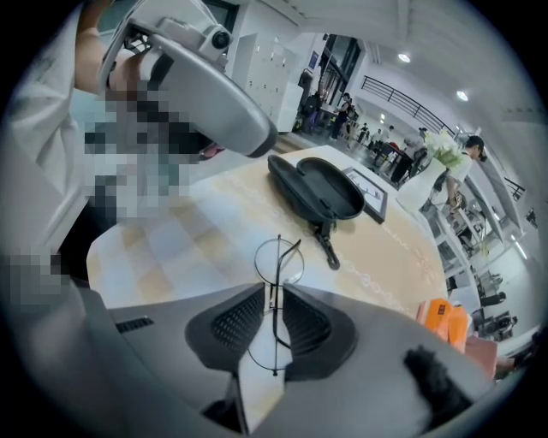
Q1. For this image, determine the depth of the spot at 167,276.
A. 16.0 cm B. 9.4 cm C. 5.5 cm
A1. B. 9.4 cm

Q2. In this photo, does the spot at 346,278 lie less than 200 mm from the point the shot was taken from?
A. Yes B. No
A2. A. Yes

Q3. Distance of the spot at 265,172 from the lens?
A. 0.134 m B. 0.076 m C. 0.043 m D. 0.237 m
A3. D. 0.237 m

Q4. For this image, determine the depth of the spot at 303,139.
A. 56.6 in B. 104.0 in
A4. B. 104.0 in

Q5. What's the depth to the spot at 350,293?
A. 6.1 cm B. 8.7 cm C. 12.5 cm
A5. C. 12.5 cm

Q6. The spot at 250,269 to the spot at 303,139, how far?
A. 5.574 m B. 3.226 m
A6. B. 3.226 m

